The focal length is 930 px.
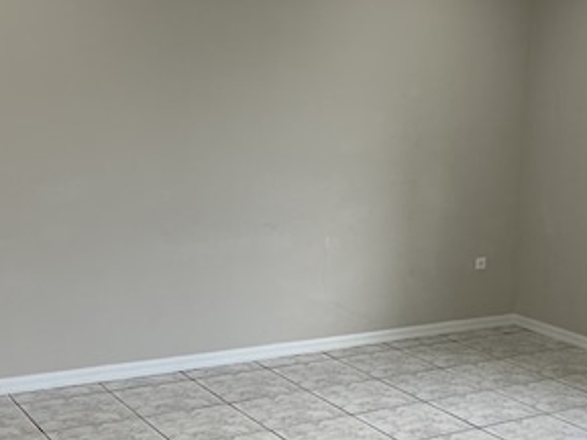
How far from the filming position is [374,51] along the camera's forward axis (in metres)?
4.89

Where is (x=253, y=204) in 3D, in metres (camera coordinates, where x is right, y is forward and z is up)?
(-0.19, 4.68, 0.07)

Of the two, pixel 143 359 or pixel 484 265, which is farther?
pixel 484 265

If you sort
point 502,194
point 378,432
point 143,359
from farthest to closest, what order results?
point 502,194, point 143,359, point 378,432

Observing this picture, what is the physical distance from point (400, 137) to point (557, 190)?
0.98 m

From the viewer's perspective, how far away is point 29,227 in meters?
4.21

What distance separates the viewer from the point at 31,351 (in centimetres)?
429

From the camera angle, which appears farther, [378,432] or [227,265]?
[227,265]

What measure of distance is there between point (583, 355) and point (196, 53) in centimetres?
257

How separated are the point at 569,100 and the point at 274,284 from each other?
1934 mm

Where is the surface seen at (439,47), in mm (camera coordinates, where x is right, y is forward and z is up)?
(798, 5070, 936)

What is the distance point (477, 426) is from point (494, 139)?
2030 millimetres

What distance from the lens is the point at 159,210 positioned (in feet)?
14.7

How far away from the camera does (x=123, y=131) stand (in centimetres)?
434

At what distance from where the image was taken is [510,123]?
17.6ft

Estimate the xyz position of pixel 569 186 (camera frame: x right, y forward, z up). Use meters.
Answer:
(1.55, 5.10, 0.19)

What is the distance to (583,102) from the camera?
4988 millimetres

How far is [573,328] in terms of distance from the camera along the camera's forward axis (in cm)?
515

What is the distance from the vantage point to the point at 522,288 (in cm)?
550

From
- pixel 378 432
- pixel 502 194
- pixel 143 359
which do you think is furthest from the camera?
pixel 502 194

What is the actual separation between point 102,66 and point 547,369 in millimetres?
2609

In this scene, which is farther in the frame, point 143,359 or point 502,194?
point 502,194

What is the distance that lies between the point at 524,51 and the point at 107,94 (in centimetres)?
244
